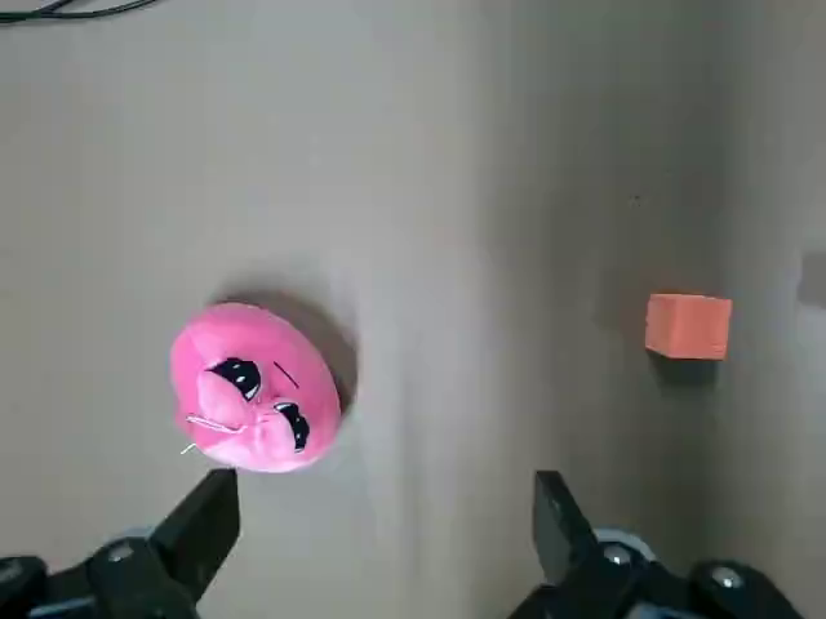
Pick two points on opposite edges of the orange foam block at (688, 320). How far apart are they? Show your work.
Physical size ≈ 6.6 cm
Edges: (686, 357), (690, 295)
Size in the image = √((690 - 686)² + (357 - 295)²) = 62 px
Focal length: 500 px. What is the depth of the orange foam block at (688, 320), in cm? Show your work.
Distance = focal length · physical size / size in the image = 500 · 6.6 / 62 = 53.2 cm
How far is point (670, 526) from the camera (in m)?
0.618
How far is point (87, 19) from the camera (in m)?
0.535
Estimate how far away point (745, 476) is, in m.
0.607
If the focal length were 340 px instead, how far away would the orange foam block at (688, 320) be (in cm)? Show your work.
Distance = focal length · physical size / size in the image = 340 · 6.6 / 62 = 36.2 cm
